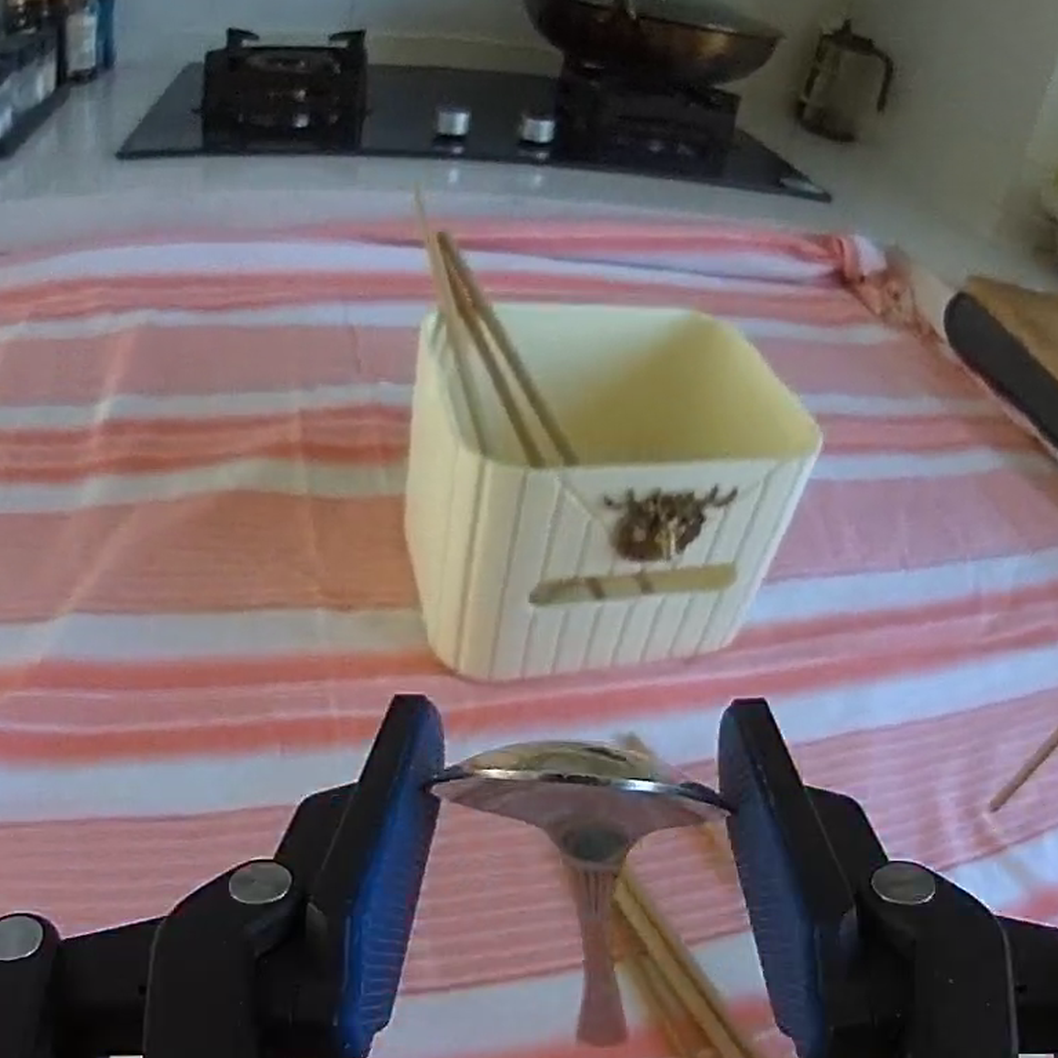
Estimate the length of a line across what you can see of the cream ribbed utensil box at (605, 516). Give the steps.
Actual size ≈ 18.4 cm
Edge pixels: (589, 671), (629, 305)
Apparent size = sqrt((629 - 589)^2 + (671 - 305)^2) = 368 px
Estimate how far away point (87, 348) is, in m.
0.525
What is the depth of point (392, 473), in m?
0.482
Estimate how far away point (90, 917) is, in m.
0.256
